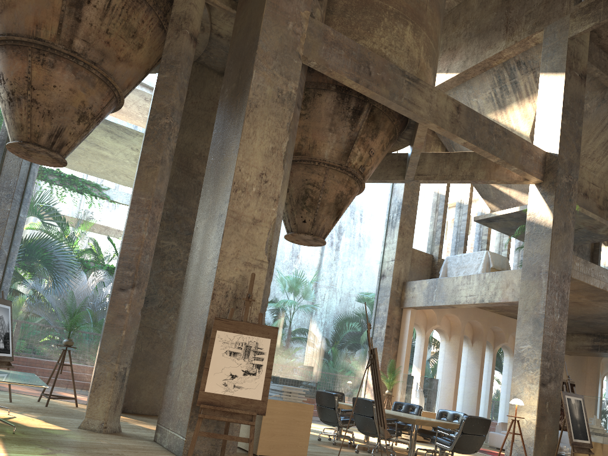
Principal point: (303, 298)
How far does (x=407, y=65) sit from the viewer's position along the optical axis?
29.2 ft

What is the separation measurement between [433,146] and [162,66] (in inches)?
388

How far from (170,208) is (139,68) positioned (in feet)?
7.49

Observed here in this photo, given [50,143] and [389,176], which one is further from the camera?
[389,176]

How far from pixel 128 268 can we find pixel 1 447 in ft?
9.07

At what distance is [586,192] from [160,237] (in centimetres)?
1154

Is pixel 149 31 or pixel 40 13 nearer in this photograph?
pixel 40 13

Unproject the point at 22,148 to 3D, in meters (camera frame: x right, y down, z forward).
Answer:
(-4.04, -2.16, 7.49)

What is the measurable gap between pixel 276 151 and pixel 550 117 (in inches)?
287

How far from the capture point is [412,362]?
5605 cm

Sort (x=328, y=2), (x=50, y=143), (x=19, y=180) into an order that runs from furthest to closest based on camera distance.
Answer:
(x=19, y=180) → (x=328, y=2) → (x=50, y=143)

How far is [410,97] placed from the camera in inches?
345

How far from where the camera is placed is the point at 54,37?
7006 mm

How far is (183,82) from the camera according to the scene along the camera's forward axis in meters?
7.39

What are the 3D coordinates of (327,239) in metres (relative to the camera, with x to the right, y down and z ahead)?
(2.55, -6.40, 56.64)

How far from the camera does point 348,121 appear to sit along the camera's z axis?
30.1ft

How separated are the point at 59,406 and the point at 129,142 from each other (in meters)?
40.5

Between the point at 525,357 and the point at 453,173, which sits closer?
the point at 525,357

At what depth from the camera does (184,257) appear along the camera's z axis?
9347 mm

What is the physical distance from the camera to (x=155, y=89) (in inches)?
286

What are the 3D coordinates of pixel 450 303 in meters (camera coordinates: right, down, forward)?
(3.54, 0.12, 12.57)

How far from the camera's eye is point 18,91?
7181 mm

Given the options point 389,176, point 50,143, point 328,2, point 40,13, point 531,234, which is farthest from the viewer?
point 389,176
